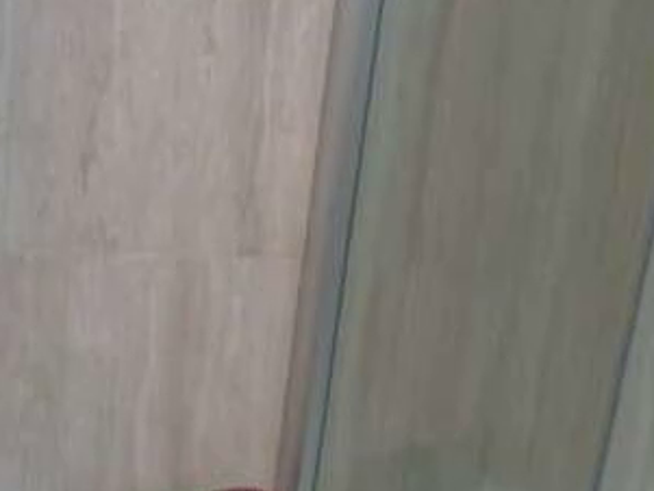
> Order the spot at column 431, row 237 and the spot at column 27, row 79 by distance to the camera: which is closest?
The spot at column 27, row 79.
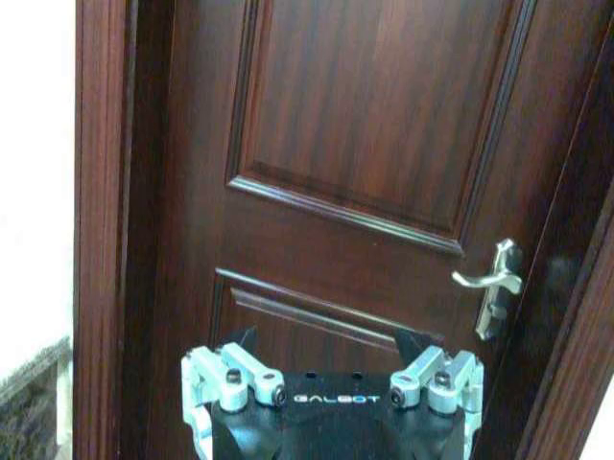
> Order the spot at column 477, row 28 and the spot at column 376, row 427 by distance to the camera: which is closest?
The spot at column 376, row 427.
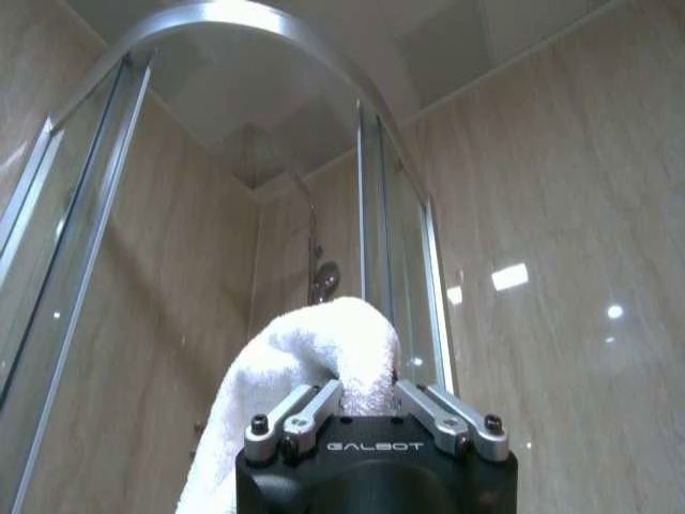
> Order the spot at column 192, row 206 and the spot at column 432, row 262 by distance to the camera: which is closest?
The spot at column 432, row 262.
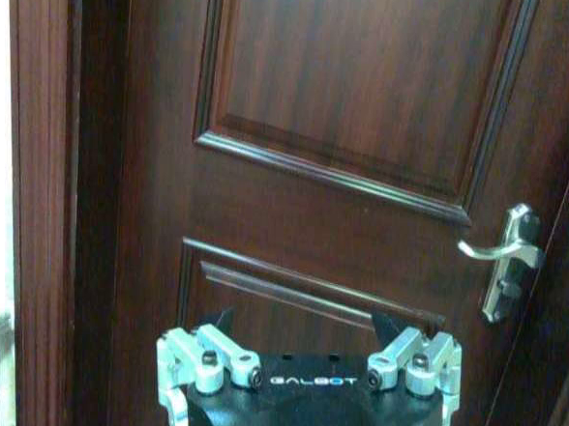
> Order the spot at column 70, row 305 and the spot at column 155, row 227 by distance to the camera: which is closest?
The spot at column 70, row 305.
